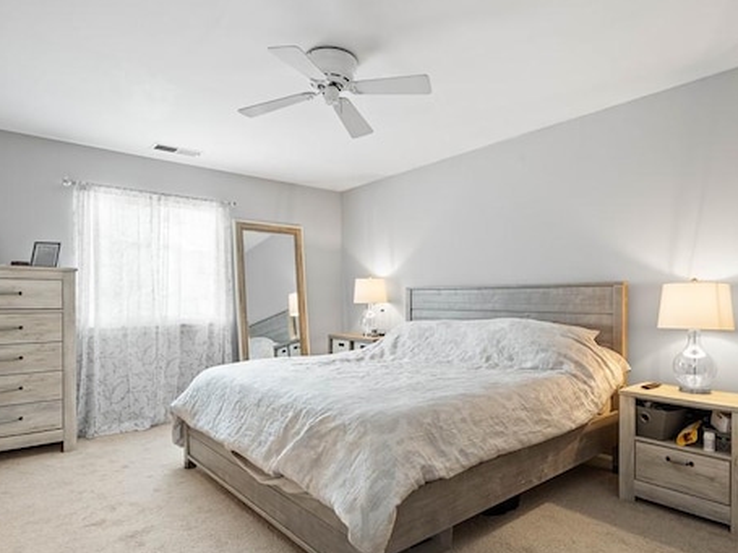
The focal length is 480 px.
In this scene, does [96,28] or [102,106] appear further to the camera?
[102,106]

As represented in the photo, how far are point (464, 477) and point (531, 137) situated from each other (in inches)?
113

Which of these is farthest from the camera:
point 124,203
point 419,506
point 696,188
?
point 124,203

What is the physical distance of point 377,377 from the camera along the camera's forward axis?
2.88 metres

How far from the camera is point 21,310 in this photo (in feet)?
11.8

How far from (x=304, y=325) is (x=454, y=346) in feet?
7.77

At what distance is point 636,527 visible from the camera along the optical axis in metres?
2.35

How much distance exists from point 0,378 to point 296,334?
8.64ft

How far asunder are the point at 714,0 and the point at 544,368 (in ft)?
6.67

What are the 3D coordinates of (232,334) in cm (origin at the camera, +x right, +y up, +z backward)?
(-141, -61, -500)

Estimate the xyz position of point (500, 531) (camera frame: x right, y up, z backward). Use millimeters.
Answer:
(664, -1286, -2347)

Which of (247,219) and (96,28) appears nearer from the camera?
(96,28)

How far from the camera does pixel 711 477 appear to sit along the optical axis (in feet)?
7.72

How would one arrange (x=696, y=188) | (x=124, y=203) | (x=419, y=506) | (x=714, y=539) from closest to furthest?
(x=419, y=506) → (x=714, y=539) → (x=696, y=188) → (x=124, y=203)

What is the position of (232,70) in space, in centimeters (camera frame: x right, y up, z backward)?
(-79, 119, -287)

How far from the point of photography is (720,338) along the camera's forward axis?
279 cm

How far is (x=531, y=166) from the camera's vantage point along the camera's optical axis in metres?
3.89

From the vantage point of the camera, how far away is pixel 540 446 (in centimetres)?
251

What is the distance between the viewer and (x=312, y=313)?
5679 millimetres

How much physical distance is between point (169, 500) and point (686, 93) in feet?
13.1

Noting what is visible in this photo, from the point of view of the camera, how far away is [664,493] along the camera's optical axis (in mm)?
2513

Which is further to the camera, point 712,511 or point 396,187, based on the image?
point 396,187

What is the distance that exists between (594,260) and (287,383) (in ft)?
7.71
